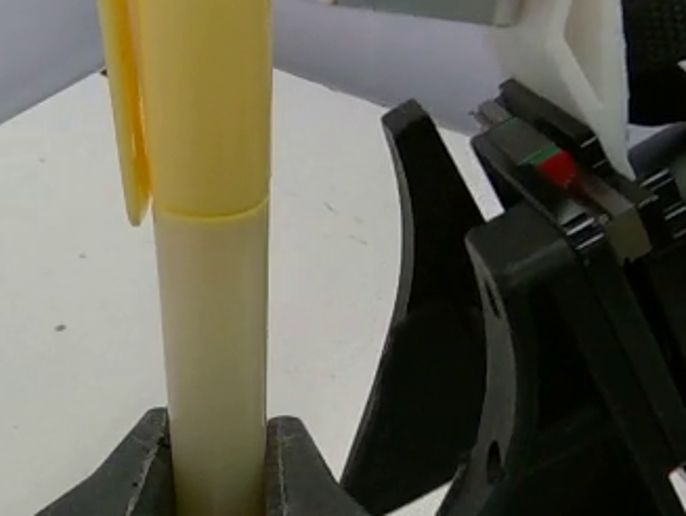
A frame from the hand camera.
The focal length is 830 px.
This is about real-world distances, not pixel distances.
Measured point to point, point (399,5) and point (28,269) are 18.8 inches apart.
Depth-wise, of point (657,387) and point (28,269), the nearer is point (657,387).
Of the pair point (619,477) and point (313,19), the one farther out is point (313,19).
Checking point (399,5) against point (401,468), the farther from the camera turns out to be point (401,468).
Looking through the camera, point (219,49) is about 3.5 inches away.
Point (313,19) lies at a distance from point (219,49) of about 30.9 inches.
